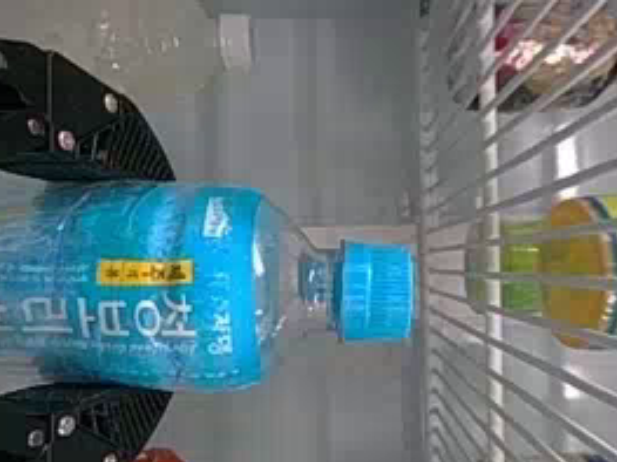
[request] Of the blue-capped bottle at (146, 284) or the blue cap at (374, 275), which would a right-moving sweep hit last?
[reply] the blue cap
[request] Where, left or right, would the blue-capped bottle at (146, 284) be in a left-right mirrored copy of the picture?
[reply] right
